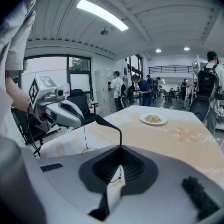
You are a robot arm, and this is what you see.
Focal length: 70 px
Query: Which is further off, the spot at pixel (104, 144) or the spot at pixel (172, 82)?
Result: The spot at pixel (172, 82)
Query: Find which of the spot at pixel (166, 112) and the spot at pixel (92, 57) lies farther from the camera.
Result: The spot at pixel (92, 57)
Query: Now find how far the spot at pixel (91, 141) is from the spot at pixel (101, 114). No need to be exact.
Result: 8 feet
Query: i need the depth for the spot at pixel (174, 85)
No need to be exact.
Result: 9 feet
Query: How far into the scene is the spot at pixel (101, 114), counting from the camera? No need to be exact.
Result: 9 feet
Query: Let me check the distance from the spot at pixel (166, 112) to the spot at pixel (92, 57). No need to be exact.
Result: 11 feet
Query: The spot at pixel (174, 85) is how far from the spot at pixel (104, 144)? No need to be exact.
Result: 16 feet
